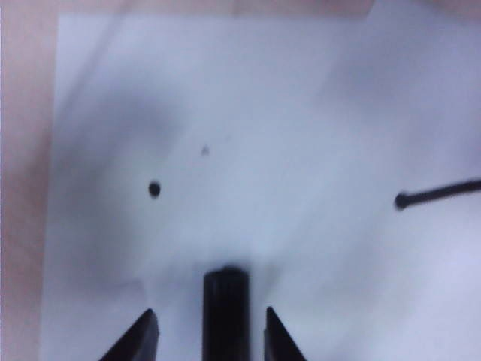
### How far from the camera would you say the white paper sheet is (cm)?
12.0

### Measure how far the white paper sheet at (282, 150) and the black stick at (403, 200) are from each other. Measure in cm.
4.4

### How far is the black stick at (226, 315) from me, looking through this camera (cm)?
11.1

